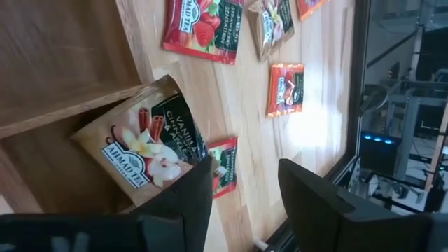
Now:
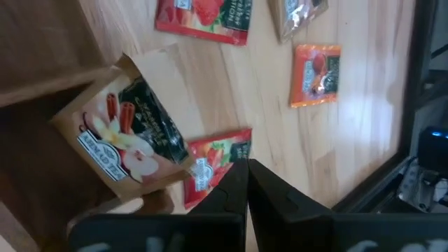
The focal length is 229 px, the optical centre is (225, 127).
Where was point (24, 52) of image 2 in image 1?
[48, 70]
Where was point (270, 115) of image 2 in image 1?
[252, 124]
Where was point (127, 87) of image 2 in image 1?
[160, 102]
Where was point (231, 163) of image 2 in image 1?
[222, 168]
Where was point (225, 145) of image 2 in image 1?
[217, 152]
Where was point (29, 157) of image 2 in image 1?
[45, 171]
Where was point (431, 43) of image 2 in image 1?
[366, 63]
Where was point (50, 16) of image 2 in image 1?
[75, 37]
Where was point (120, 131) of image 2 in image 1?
[149, 141]
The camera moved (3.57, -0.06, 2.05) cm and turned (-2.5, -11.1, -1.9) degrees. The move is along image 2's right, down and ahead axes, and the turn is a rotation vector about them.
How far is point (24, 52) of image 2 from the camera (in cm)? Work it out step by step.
In image 1: (48, 70)
Lens distortion: small
With the camera's turn undone = (48, 70) rotated by (2.5, 11.1, 1.9) degrees = (111, 62)
Disparity in x = 111 − 24 = 87 px
Pixels from centre = 111 − 225 = -114 px
Depth = (focal length × move right − pixels from centre × move ahead) / disparity = (229 × 3.57 − (-114) × 2.05) / 87 = (817.53 − (-233.7)) / 87 = 1051.23 / 87 = 12.1 cm
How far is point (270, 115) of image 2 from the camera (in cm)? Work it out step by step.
In image 1: (252, 124)
Lens distortion: small
With the camera's turn undone = (252, 124) rotated by (2.5, 11.1, 1.9) degrees = (299, 115)
Disparity in x = 299 − 270 = 29 px
Pixels from centre = 299 − 225 = 74 px
Depth = (focal length × move right − pixels from centre × move ahead) / disparity = (229 × 3.57 − 74 × 2.05) / 29 = (817.53 − 151.7) / 29 = 665.83 / 29 = 23.0 cm
